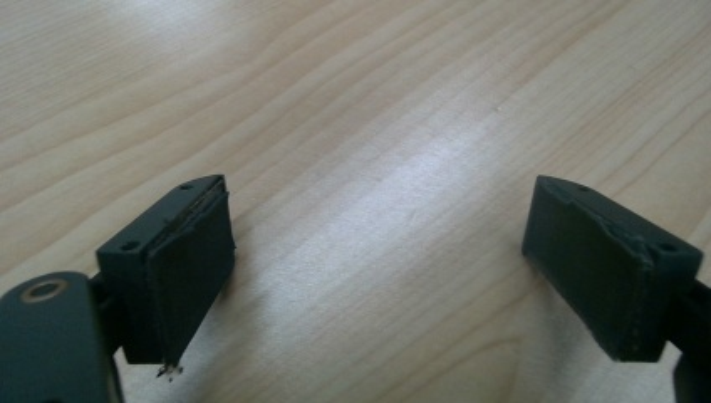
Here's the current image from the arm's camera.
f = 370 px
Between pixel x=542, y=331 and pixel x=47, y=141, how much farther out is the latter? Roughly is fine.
Relative to the camera, pixel x=47, y=141 is deeper than pixel x=542, y=331 by 2 centimetres.

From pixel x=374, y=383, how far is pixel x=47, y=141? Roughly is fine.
The 3D distance between pixel x=374, y=383 and pixel x=47, y=141 comes to 12 centimetres.

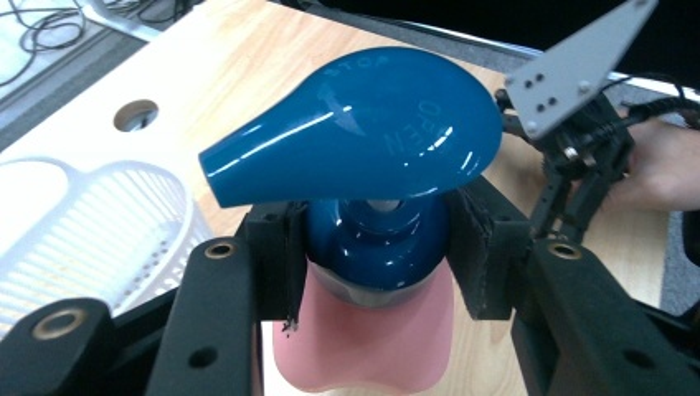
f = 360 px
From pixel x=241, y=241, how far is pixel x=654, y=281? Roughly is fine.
The 3D distance between pixel x=241, y=241 and pixel x=654, y=281 comes to 34 centimetres.

